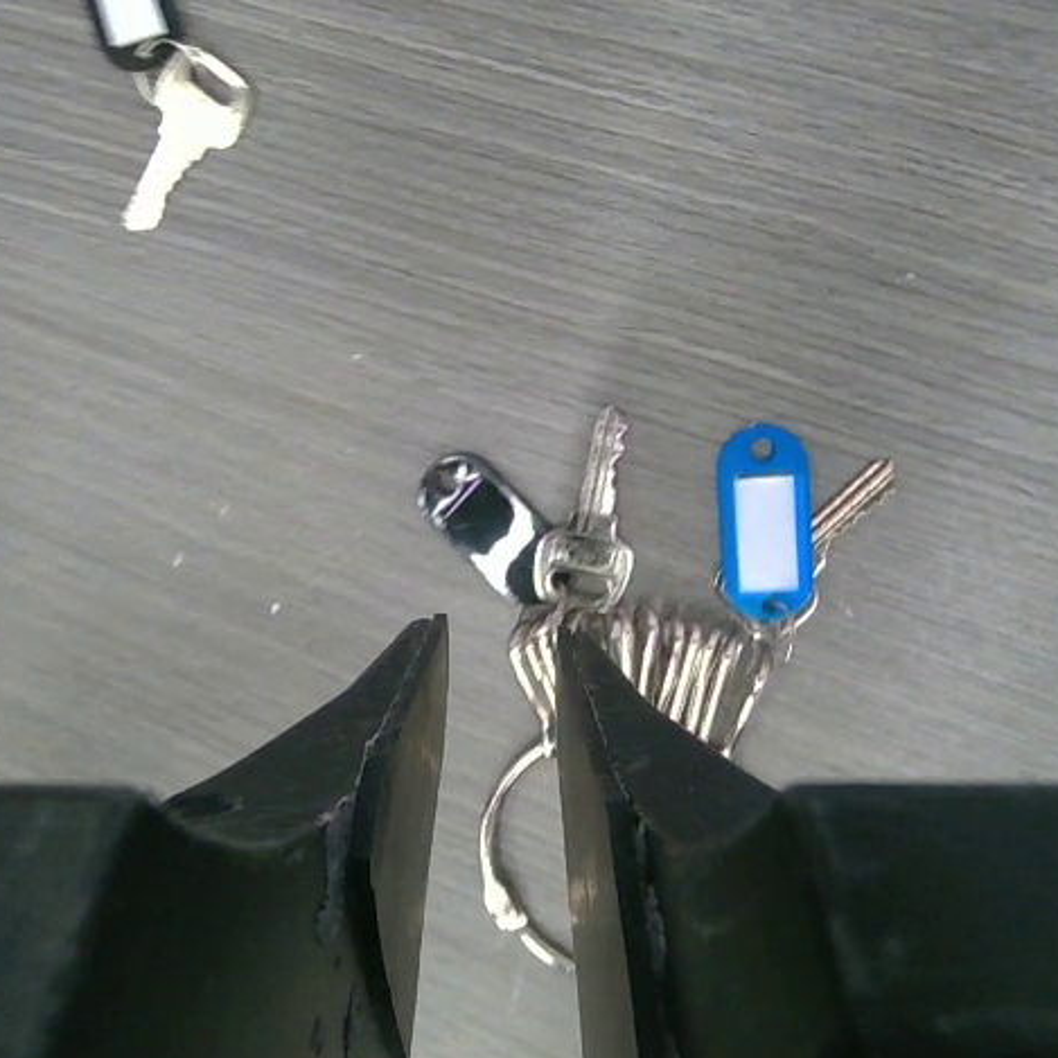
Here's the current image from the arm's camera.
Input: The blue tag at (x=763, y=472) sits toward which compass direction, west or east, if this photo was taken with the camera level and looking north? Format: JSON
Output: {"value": "east"}
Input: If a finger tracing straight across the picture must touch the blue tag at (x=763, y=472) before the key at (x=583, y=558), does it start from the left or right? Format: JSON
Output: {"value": "right"}
